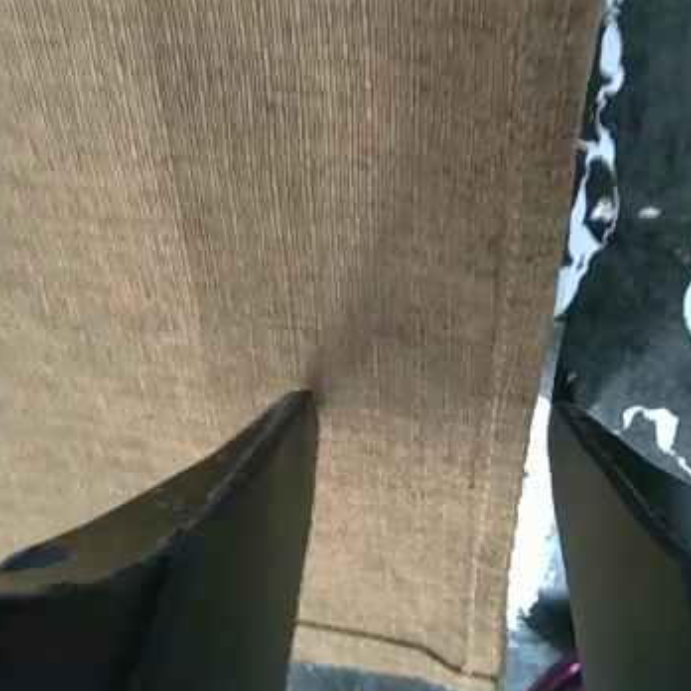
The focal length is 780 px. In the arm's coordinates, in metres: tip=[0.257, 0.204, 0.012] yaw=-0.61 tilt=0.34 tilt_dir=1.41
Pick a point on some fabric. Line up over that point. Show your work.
Fabric: pixel (181, 130)
Going straight down, the gripper lands at: (429, 409)
Error right in the image ≈ -0.040 m
Error up in the image ≈ 0.055 m
Image right, in the arm's axes = (cos(yaw), sin(yaw)) = (cos(-0.61), sin(-0.61)) = (0.820, -0.573)
Image up, in the arm's axes = (-sin(yaw), cos(yaw)) = (0.573, 0.820)
Move = error right × image right + error up × image up = -0.040 × (0.820, -0.573) + 0.055 × (0.573, 0.820) = (-0.001, 0.068) m
Target = tip + move = (0.257, 0.204) + (-0.001, 0.068) = (0.256, 0.272) m
Distance to move = √((-0.001)² + 0.068²) = 0.068 m
Lined up already (within 0.02 m)? 0.068 ≥ 0.02, so no
